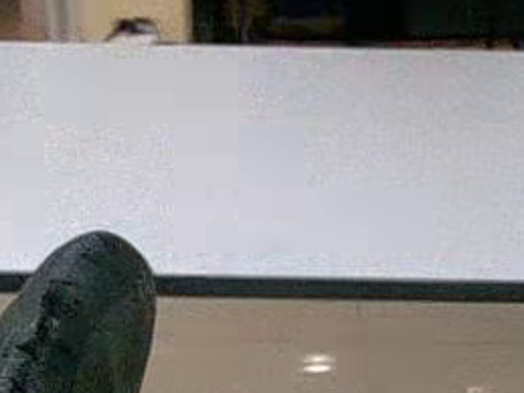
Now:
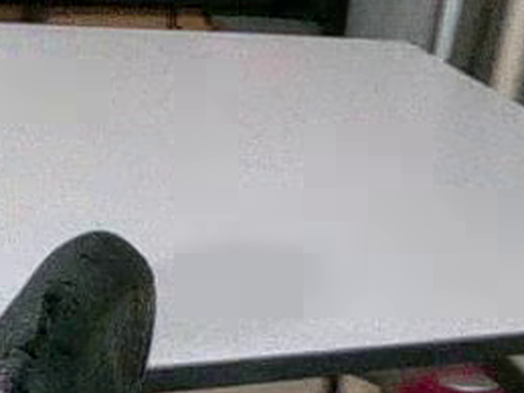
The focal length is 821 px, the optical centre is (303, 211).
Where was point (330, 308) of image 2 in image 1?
out of view
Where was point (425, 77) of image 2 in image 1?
out of view
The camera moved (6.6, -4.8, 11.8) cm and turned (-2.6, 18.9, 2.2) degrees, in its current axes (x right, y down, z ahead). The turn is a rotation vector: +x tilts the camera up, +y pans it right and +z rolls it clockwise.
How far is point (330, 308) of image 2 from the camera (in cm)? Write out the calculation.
Match in image 1: out of view, so can't triangulate
Estimated depth ~ 42.7 cm
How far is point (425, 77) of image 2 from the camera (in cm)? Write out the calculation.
Match in image 1: out of view, so can't triangulate
Estimated depth ~ 87.8 cm
